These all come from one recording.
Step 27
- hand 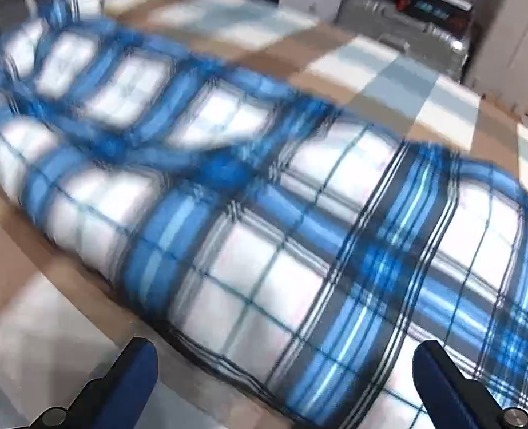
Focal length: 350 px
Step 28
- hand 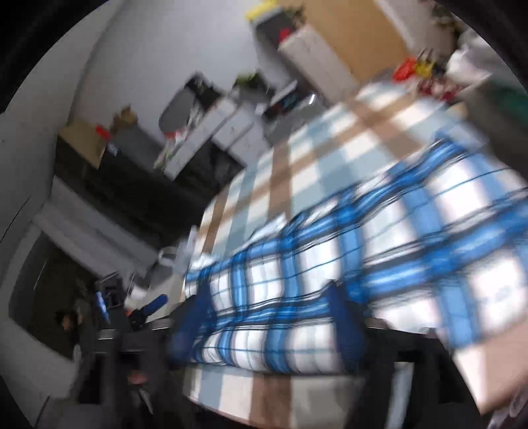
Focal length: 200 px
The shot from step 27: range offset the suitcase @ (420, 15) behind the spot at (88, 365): 772 millimeters.
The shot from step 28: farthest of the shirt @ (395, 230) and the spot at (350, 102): The spot at (350, 102).
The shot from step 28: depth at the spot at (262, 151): 1524 millimeters.
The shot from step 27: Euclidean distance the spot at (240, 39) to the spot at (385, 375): 377 millimeters.
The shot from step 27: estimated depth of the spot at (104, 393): 74 millimeters.
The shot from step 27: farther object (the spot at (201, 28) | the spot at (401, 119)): The spot at (201, 28).
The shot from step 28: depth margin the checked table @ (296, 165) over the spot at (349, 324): 328 millimeters.
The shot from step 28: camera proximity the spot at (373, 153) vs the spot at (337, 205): The spot at (337, 205).
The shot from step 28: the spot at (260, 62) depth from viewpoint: 1326 millimeters.
